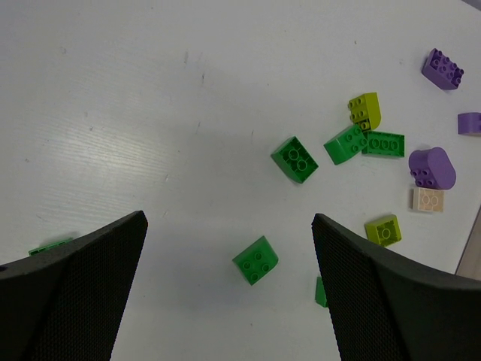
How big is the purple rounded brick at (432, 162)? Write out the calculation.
True span: about 5.6 cm
Endpoints: (432, 148), (432, 188)
Apparent span = 188 - 148 = 40 px
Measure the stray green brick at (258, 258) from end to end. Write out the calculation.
True span: about 4.4 cm
Endpoints: (241, 272), (272, 249)
Apparent span = sqrt((272 - 241)^2 + (272 - 249)^2) = 39 px
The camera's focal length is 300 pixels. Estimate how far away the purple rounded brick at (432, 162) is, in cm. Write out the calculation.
Depth = focal length * true span / apparent span = 300 * 5.6 / 40 = 42.0 cm
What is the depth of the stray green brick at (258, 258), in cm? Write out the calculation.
Depth = focal length * true span / apparent span = 300 * 4.4 / 39 = 33.8 cm
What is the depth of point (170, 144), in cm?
31.9
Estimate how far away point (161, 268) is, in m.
0.311
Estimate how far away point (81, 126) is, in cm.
29.3
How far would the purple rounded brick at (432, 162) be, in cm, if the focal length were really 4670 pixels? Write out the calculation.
Depth = focal length * true span / apparent span = 4670 * 5.6 / 40 = 653.8 cm
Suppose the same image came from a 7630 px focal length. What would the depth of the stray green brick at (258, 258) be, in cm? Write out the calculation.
Depth = focal length * true span / apparent span = 7630 * 4.4 / 39 = 860.8 cm
